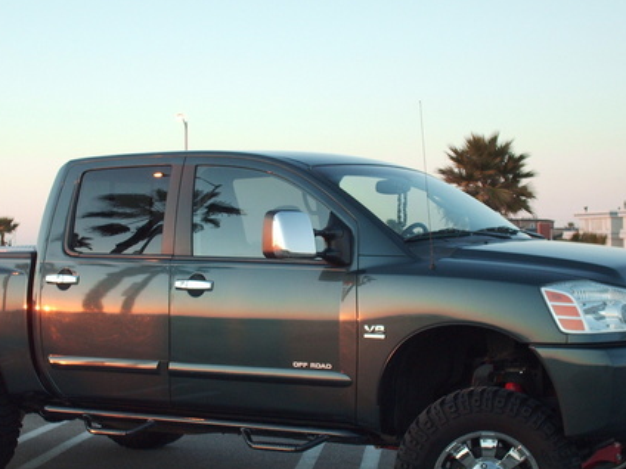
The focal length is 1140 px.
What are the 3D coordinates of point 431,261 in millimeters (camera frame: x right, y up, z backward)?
(570, -132, -5499)

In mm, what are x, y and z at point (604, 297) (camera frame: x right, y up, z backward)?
(1299, -281, -5141)

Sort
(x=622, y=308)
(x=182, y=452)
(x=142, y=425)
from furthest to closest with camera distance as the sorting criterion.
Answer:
(x=182, y=452) > (x=142, y=425) > (x=622, y=308)

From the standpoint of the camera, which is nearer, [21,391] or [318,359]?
[318,359]

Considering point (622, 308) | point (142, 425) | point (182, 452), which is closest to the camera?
point (622, 308)

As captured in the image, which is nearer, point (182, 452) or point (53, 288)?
point (53, 288)

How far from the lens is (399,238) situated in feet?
18.7

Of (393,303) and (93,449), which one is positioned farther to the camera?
(93,449)

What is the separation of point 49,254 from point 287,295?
1686 mm

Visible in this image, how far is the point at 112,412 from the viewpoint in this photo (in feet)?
21.0

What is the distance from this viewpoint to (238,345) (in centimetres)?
585

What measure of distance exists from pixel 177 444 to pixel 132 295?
8.74 ft

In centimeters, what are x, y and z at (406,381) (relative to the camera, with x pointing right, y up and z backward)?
(47, -74, -572)

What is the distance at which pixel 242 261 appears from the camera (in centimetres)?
596

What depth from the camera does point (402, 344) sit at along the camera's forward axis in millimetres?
5478

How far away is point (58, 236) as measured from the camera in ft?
21.9

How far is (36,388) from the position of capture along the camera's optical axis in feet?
21.7

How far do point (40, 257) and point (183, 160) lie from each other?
1.08m

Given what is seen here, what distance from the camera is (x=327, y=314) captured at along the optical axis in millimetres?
5633

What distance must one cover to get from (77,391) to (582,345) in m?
2.92

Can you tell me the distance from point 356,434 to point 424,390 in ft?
1.37

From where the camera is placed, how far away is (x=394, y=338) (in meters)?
5.47

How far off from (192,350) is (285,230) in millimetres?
956
